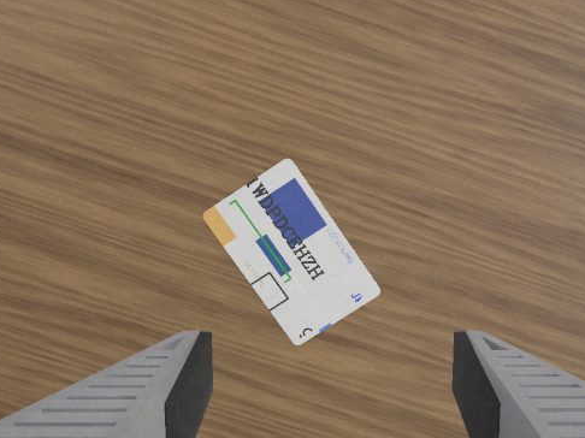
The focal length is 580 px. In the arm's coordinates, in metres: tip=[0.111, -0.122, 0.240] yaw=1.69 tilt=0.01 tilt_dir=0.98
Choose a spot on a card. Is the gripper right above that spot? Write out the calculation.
Card: at (291, 252)
Spot straight below the gripper: (330, 185)
Error right in the image ≈ -0.019 m
Error up in the image ≈ -0.034 m
Image right, in the arm's axes = (cos(yaw), sin(yaw)) = (cos(1.69), sin(1.69)) = (-0.119, 0.993)
Image up, in the arm's axes = (-sin(yaw), cos(yaw)) = (-0.993, -0.119)
Move = error right × image right + error up × image up = -0.019 × (-0.119, 0.993) + (-0.034) × (-0.993, -0.119) = (0.036, -0.015) m
New position = tip + move = (0.111, -0.122) + (0.036, -0.015) = (0.147, -0.137) m
Length of the move = √(0.036² + (-0.015)²) = 0.039 m
Lined up (within 0.02 m)? 0.039 ≥ 0.02, so no
